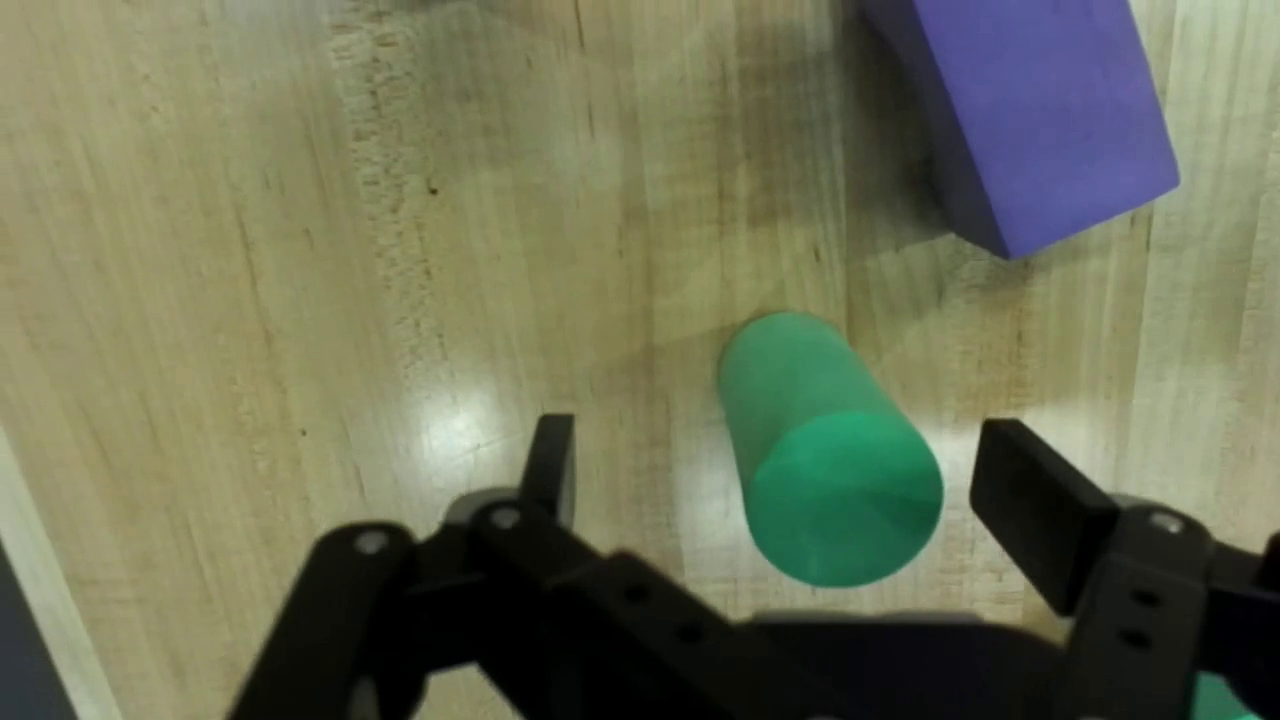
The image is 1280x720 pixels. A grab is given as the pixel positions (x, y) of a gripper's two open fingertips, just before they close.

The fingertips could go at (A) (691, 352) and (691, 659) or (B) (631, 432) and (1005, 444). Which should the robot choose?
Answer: B

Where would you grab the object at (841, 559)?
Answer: [[694, 478], [947, 390]]

